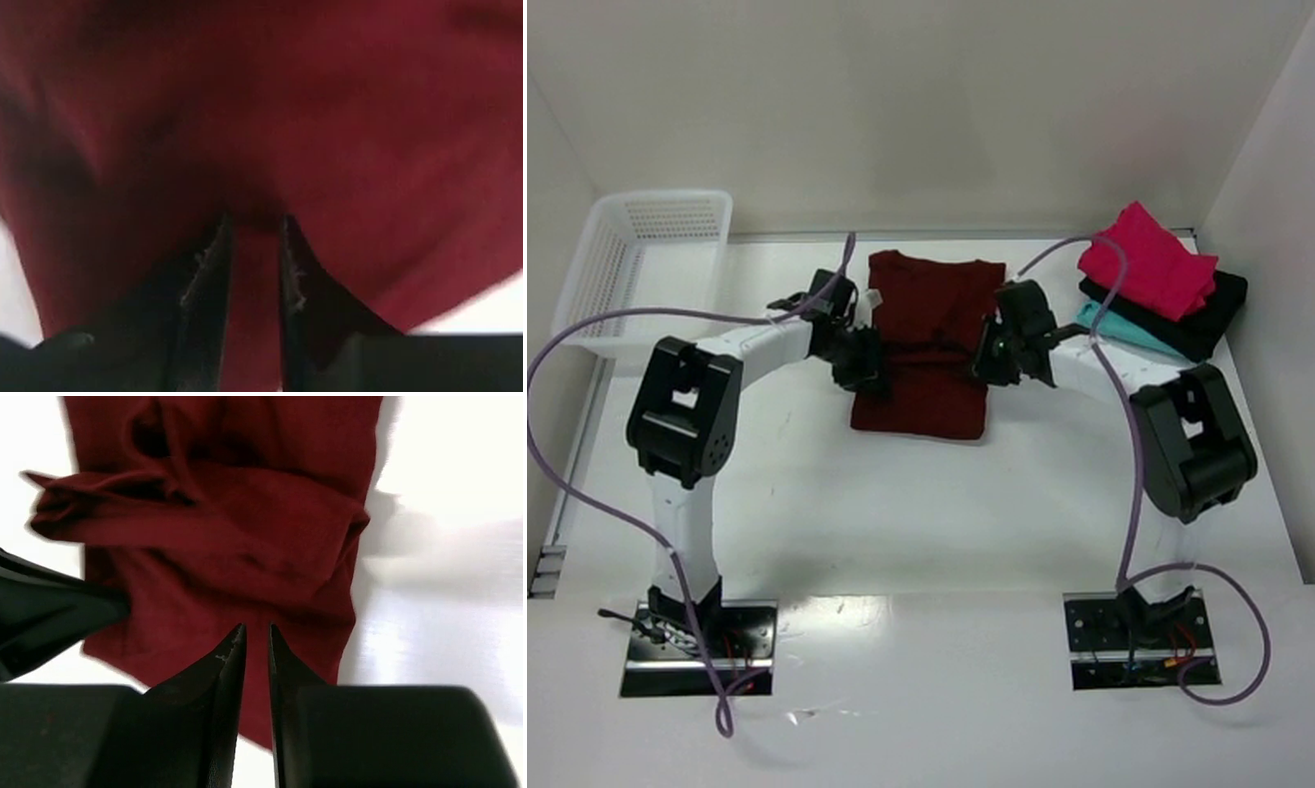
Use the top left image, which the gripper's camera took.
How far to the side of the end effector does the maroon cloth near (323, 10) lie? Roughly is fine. Right: 15 mm.
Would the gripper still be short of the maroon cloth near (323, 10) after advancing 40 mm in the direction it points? No.
